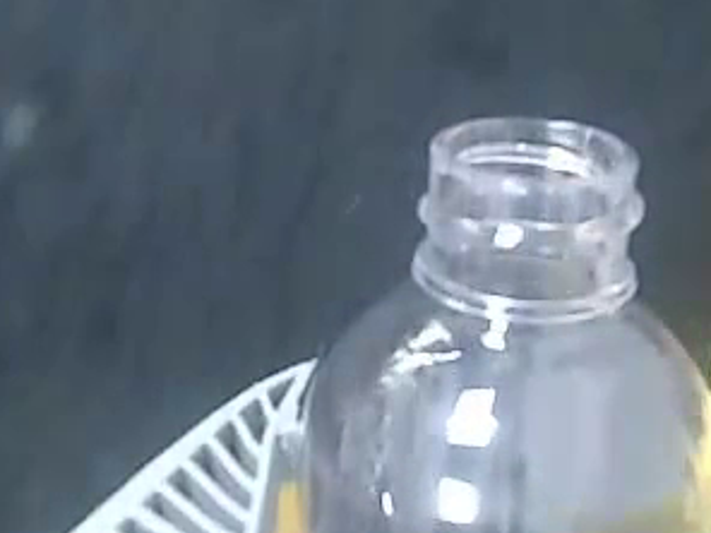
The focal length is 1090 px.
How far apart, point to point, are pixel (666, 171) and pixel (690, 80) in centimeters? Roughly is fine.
2 centimeters.
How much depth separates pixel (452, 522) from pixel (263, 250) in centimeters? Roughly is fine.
14 centimeters.
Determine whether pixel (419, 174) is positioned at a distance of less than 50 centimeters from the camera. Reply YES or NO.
YES.
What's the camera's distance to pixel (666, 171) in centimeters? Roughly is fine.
24 centimeters.
